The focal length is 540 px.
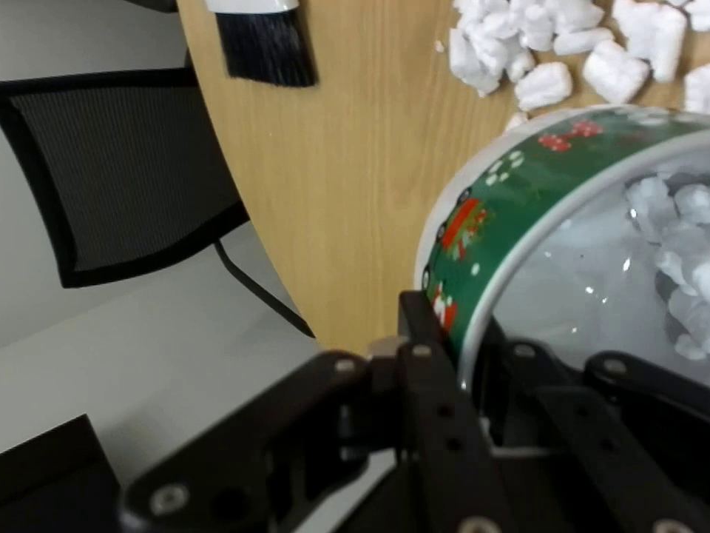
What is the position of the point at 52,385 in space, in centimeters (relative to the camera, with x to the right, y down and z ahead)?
(-86.9, 34.2, 154.1)

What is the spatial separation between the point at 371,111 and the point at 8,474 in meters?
1.328

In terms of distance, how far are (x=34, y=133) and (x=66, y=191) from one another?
12.7 centimetres

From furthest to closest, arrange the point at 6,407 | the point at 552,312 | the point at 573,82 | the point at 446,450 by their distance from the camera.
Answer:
the point at 6,407 → the point at 573,82 → the point at 552,312 → the point at 446,450

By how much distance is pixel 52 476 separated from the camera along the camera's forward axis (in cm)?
126.6

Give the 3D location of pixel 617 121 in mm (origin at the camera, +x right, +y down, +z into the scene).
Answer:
(67, -37, 141)

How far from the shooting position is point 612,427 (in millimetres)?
94

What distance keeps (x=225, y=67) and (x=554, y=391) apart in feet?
1.709

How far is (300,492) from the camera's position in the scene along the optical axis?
105 mm

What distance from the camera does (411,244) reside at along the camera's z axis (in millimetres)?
451

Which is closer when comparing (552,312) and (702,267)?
(702,267)

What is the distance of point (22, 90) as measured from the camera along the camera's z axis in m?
0.819

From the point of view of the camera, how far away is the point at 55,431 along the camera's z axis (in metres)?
1.339

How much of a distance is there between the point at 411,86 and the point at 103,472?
4.196ft

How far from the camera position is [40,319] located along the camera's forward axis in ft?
5.394

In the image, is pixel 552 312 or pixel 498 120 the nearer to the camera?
pixel 552 312

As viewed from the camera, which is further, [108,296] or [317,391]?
[108,296]

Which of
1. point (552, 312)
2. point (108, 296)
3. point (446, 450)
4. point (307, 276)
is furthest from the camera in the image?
point (108, 296)

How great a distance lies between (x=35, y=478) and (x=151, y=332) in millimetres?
532

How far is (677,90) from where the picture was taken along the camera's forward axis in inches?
9.51

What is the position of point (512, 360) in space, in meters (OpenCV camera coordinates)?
(0.036, 0.022, 0.125)

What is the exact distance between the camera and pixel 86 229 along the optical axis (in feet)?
3.425

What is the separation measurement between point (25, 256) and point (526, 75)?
158.5 centimetres
